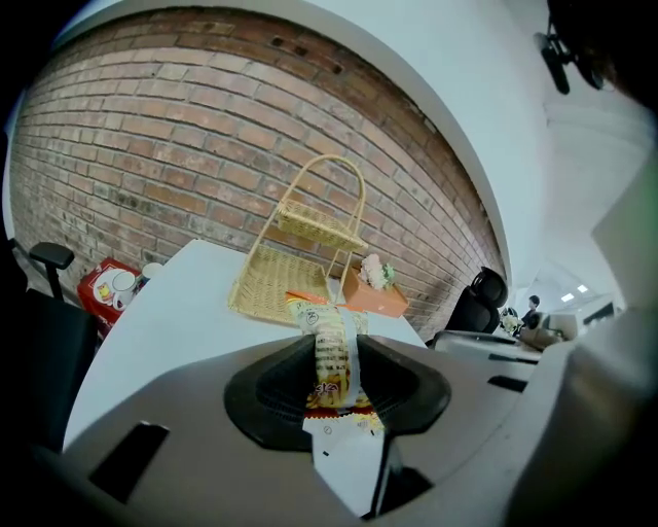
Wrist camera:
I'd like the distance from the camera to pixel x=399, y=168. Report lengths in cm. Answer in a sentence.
The scene depth at pixel x=399, y=168 is 46.5 centimetres.
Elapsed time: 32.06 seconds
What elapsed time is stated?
32.06 seconds
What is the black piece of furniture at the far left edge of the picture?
An office chair with an armrest.
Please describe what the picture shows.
The picture shows a gripper holding a food packet above a white table, on which stand a two-tiered wicker basket and an orange box, with a brick wall behind and office chairs nearby.
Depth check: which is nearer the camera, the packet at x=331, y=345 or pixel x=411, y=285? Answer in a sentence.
Weighing the packet at x=331, y=345 against pixel x=411, y=285 for camera distance, the nearer is the packet at x=331, y=345.
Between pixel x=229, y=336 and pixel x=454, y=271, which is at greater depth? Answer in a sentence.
Out of pixel x=229, y=336 and pixel x=454, y=271, the one further from the camera is pixel x=454, y=271.
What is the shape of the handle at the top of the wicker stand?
The handle has the shape of a rounded arch.
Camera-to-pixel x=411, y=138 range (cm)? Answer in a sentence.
The distance from the camera to pixel x=411, y=138 comes out to 41.8 centimetres.
